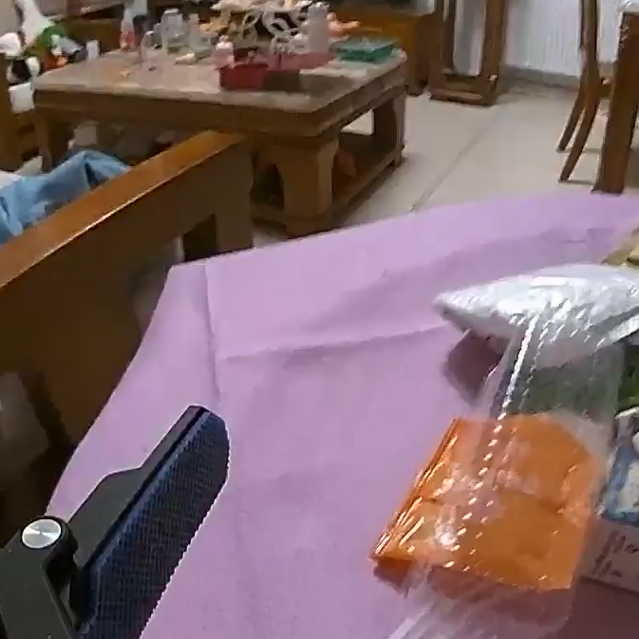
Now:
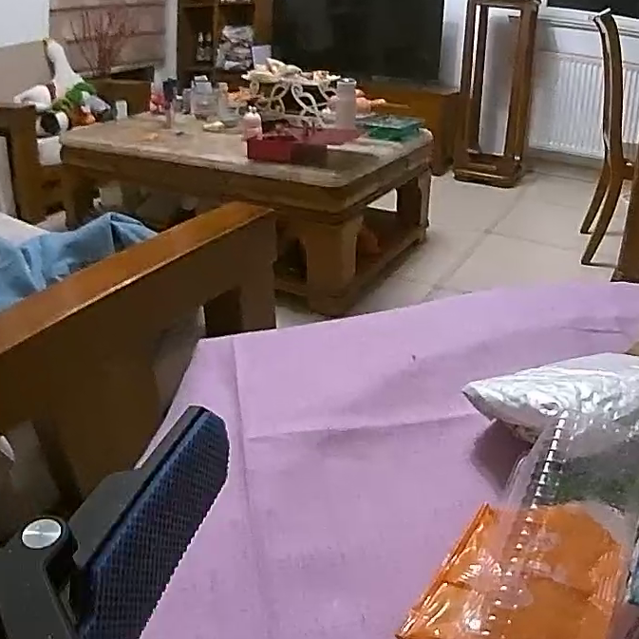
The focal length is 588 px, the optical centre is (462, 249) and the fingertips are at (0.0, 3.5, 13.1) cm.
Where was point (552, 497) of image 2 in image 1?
[520, 406]
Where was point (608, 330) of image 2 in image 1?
[581, 241]
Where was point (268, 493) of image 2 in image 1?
[241, 415]
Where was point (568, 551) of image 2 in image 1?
[538, 461]
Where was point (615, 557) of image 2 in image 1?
[587, 468]
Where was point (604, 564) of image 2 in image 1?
[575, 475]
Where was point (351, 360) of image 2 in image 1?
[323, 277]
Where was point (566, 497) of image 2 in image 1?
[535, 405]
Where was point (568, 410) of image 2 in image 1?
[537, 319]
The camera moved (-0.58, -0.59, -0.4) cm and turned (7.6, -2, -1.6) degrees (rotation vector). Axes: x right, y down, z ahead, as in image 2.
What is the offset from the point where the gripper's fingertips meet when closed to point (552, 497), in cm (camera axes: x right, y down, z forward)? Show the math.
Match in image 1: (520, 406)
Lens distortion: too large to triangulate
Depth: about 18.4 cm
Right of the camera: about 3.0 cm
Down from the camera: about 8.3 cm
From the fingertips = (right, down, depth) - fingertips = (3.0, 8.3, 18.4) - (0.0, 3.5, 13.1) = (3.0, 4.8, 5.3) cm
Would closing now pinch that exact spot? no
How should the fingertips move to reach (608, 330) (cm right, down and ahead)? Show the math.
Match in image 1: (581, 241)
Lens distortion: small
Corrected for the turn = (581, 241) rotated by (-7.6, 2, 1.6) degrees = (603, 323)
Disparity in y = 323 - 330 = -7 px, too small to triangulate
Depth: about 36.5 cm
Right of the camera: about 9.3 cm
Down from the camera: about 5.2 cm
From the fingertips = (right, down, depth) - fingertips = (9.3, 5.2, 36.5) - (0.0, 3.5, 13.1) = (9.3, 1.7, 23.4) cm
Would closing now pinch that exact spot? no
